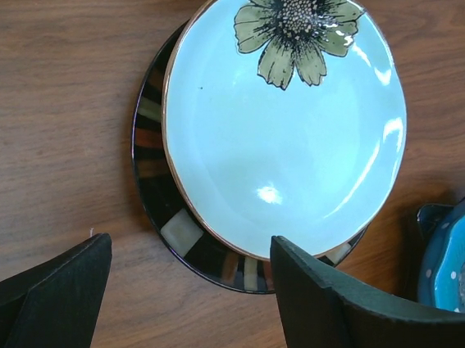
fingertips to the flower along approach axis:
15.6 cm
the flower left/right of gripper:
right
